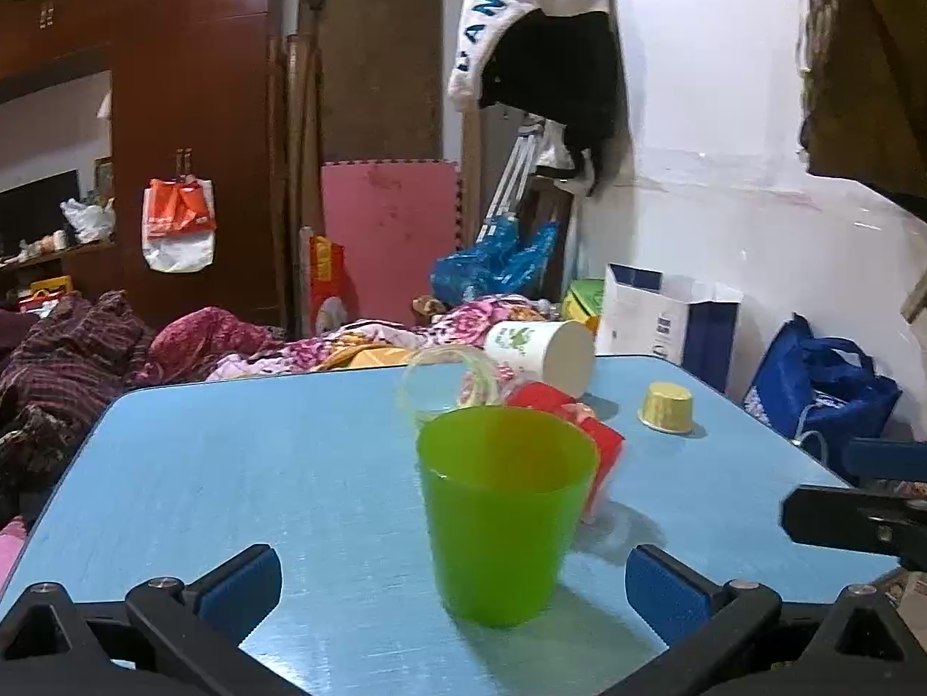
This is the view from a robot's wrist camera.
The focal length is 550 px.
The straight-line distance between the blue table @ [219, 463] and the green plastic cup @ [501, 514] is 23.8 cm.
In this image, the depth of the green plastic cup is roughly 19.8 cm.
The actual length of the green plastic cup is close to 10.0 cm.
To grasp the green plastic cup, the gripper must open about 6.7 cm.
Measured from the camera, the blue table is 35.3 cm away.
